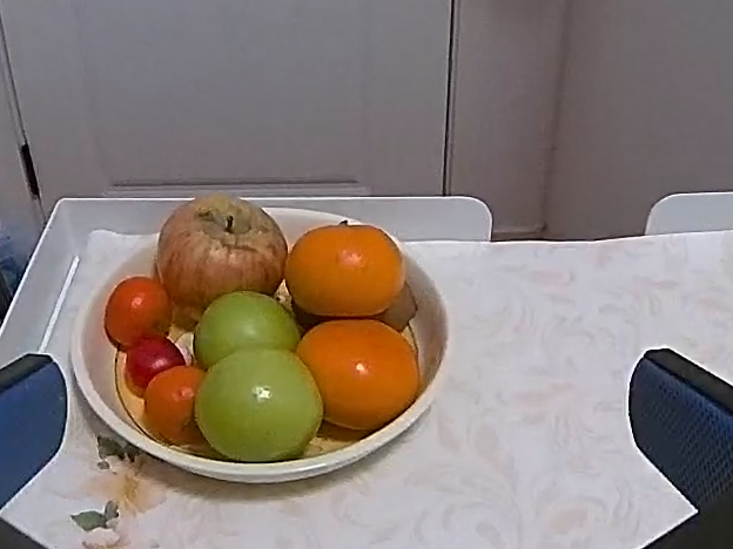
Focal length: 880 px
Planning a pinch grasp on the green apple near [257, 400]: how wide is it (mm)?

Something like 56 millimeters.

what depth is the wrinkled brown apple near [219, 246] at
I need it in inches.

It's 17.7 inches away.

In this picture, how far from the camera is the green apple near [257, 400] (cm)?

36.5 centimeters or so.

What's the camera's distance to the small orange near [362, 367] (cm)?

Somewhere near 39.4 centimeters.

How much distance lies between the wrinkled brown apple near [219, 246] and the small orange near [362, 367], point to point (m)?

~0.104 meters

